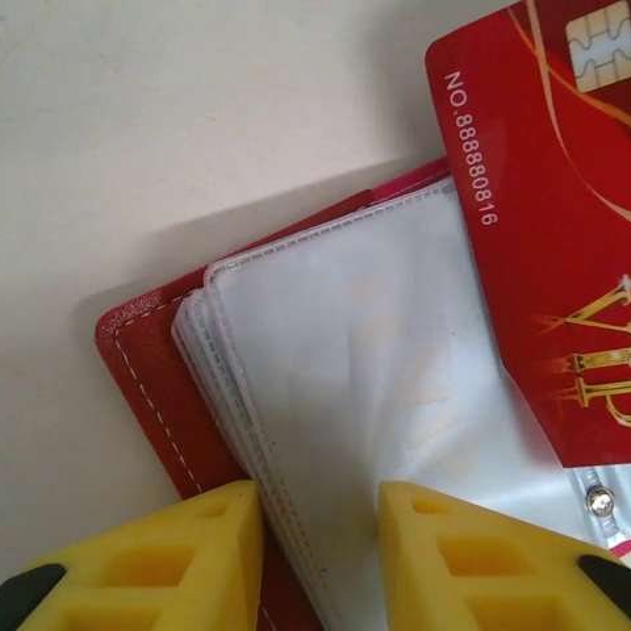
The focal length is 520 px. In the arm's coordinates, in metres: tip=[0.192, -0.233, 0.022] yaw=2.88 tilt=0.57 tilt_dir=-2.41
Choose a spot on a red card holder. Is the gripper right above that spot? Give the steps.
Red card holder: pixel (140, 351)
Going straight down, the gripper lands at: (319, 507)
Error right in the picture ≈ -0.032 m
Error up in the picture ≈ 0.029 m
Picture right, in the arm's axes = (cos(yaw), sin(yaw)) = (cos(2.88), sin(2.88)) = (-0.966, 0.259)
Picture up, in the arm's axes = (-sin(yaw), cos(yaw)) = (-0.259, -0.966)
Move = error right · picture right + error up · picture up = -0.032 · (-0.966, 0.259) + 0.029 · (-0.259, -0.966) = (0.023, -0.036) m
New position = tip + move = (0.192, -0.233) + (0.023, -0.036) = (0.215, -0.269) m
Length of the move = √(0.023² + (-0.036)²) = 0.043 m
Lined up (within 0.02 m)? 0.043 ≥ 0.02, so no
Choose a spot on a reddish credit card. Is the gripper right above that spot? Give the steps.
Reddish credit card: pixel (583, 111)
Going straight down, the gripper lands at: (319, 507)
Error right in the picture ≈ 0.036 m
Error up in the picture ≈ 0.067 m
Picture right, in the arm's axes = (cos(yaw), sin(yaw)) = (cos(2.88), sin(2.88)) = (-0.966, 0.259)
Picture up, in the arm's axes = (-sin(yaw), cos(yaw)) = (-0.259, -0.966)
Move = error right · picture right + error up · picture up = 0.036 · (-0.966, 0.259) + 0.067 · (-0.259, -0.966) = (-0.052, -0.055) m
New position = tip + move = (0.192, -0.233) + (-0.052, -0.055) = (0.140, -0.288) m
Length of the move = √((-0.052)² + (-0.055)²) = 0.076 m
Lined up (within 0.02 m)? 0.076 ≥ 0.02, so no
